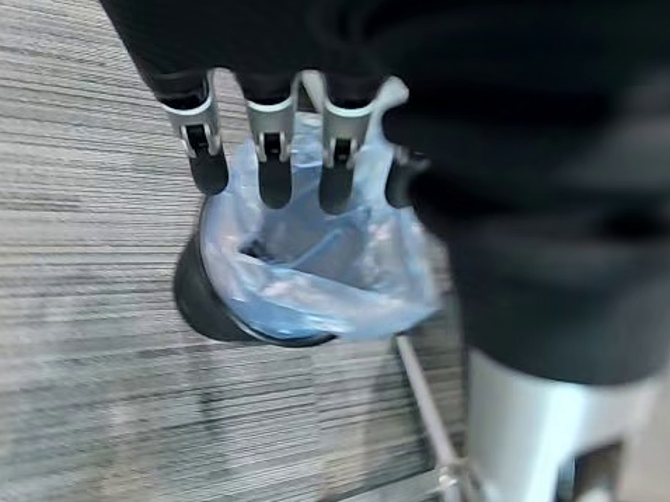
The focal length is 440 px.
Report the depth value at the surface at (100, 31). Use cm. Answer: 63.7
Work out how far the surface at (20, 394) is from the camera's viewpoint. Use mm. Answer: 510
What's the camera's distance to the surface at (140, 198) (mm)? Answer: 612
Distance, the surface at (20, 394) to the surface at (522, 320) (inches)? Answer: 24.2
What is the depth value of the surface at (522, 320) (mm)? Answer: 63
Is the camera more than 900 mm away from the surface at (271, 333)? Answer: No.
